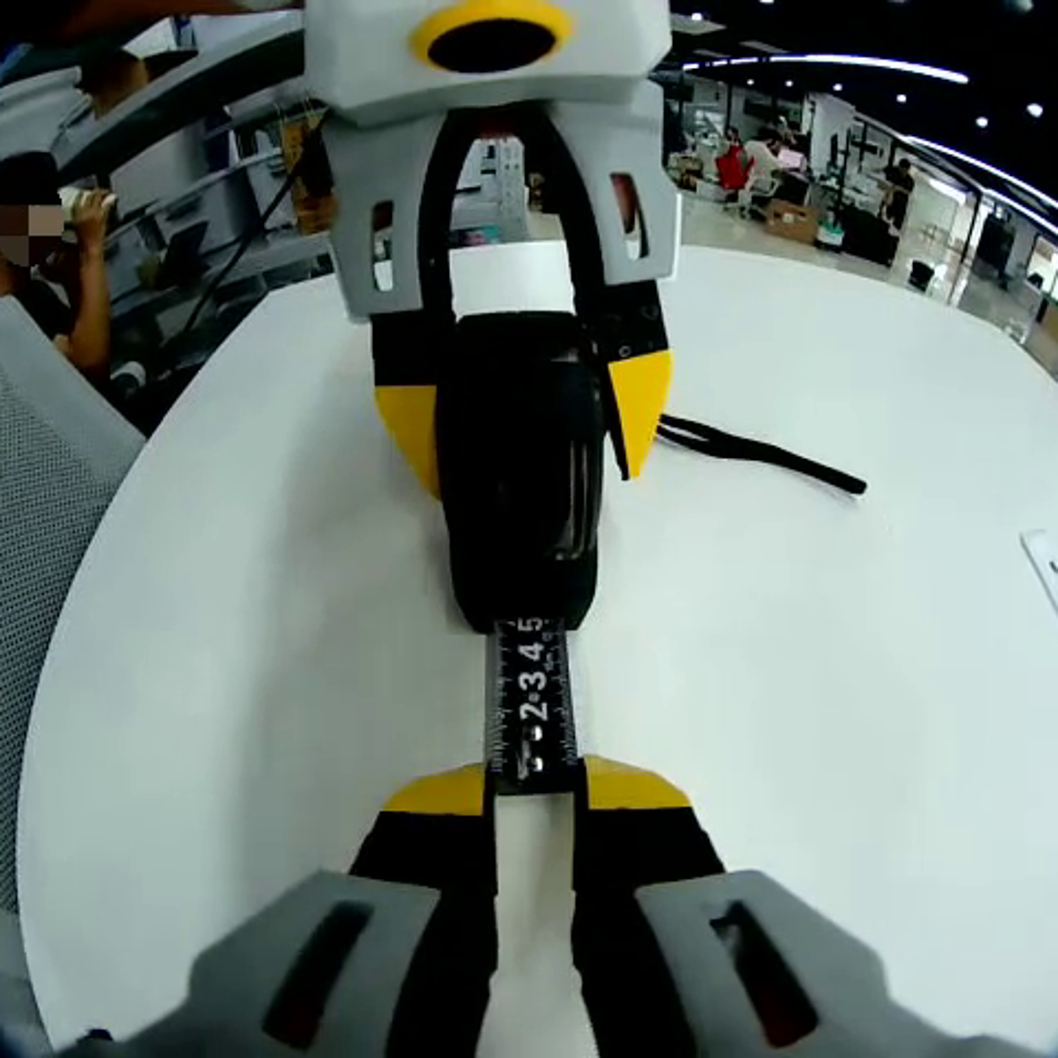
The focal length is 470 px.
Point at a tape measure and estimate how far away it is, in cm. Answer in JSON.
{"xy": [530, 737], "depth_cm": 12.0}
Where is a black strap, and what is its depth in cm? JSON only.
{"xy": [702, 439], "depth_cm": 21.1}
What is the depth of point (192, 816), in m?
0.107
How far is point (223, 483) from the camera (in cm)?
20.9
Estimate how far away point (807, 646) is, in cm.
14.5
